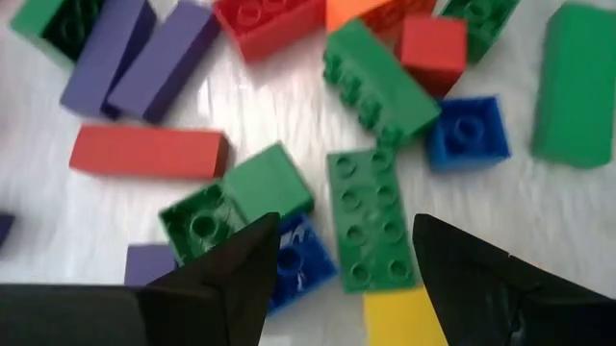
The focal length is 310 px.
Prompt: Of the small blue square block @ 300,259 and the yellow block @ 404,320, how many sit further left in the photo than the yellow block @ 404,320: one or none?
Response: One.

Prompt: Of the yellow block @ 404,320 and the small green block @ 270,183, how many sit further left in the photo than the small green block @ 270,183: one or none?
Response: None.

Prompt: If a person described the long green block @ 368,220 as being to the left of the small green block @ 270,183 here, did they get it right?
Response: No.

Prompt: Sweeping a ruler's edge bottom-to-top across the picture, which object does it meet first, the small blue square block @ 300,259 or the yellow block @ 404,320?
Response: The yellow block.

Prompt: To grab the small blue square block @ 300,259 from the side while staying clear of the long red block @ 149,155, approach from its left or right side, camera's view?
Response: Right.

Prompt: Hit the long red block @ 149,155 from its right side, as seen in the image: would it move toward the picture's middle?
Response: No.

